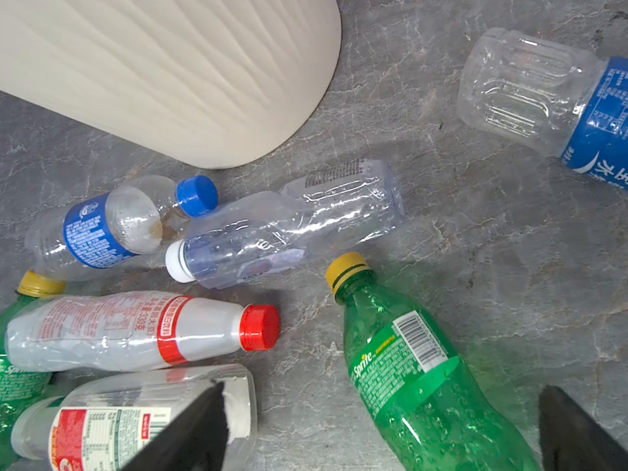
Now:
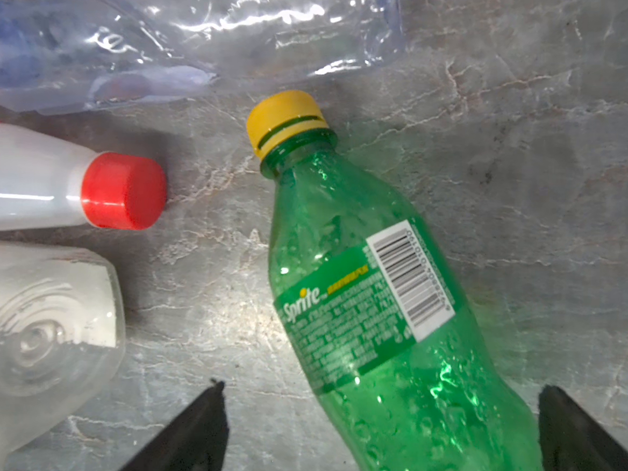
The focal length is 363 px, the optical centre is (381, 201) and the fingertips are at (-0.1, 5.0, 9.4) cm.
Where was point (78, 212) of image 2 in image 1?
[236, 341]
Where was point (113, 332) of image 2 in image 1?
[248, 425]
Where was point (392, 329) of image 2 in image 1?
[410, 367]
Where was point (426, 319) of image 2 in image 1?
[429, 360]
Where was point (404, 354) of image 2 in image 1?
[419, 381]
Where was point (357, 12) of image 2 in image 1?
[376, 211]
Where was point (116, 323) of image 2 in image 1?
[251, 419]
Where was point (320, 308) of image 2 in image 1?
[372, 363]
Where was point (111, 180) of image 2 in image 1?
[255, 320]
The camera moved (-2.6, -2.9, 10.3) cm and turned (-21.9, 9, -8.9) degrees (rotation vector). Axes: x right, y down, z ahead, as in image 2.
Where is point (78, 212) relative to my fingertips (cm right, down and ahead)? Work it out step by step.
In image 1: (236, 341)
Lens distortion: small
Corrected for the turn = (236, 341) rotated by (21.9, -9, 8.9) degrees = (166, 173)
Shift in x = 166 - 78 = 88 px
Pixels from centre = 166 - 381 = -215 px
Depth = (focal length * move right - pixels from centre * move ahead) / shift = (363 * (-2.6) - (-215) * 10.3) / 88 = (-943.8 - (-2214.5)) / 88 = 1270.7 / 88 = 14.4 cm
Right of the camera = (x - centre x) * depth / focal length = (78 - 381) * 14.4 / 363 = -12.0 cm
Down from the camera = (y - centre y) * depth / focal length = (212 - 201) * 14.4 / 363 = 0.4 cm
Offset = (right, down, depth) - fingertips = (-12.0, 0.4, 14.4) - (-0.1, 5.0, 9.4) = (-11.9, -4.6, 5.0) cm
If I closed now, would that point be between the fingertips? no
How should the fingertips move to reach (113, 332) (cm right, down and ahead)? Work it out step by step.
In image 1: (248, 425)
Lens distortion: small, but non-square pixels can throw off triangulation
Estimated depth: about 15.6 cm
Right of the camera: about -11.6 cm
Down from the camera: about 5.3 cm
Offset = (right, down, depth) - fingertips = (-11.6, 5.3, 15.6) - (-0.1, 5.0, 9.4) = (-11.5, 0.3, 6.2) cm
If I closed now, would that point be between the fingertips? no
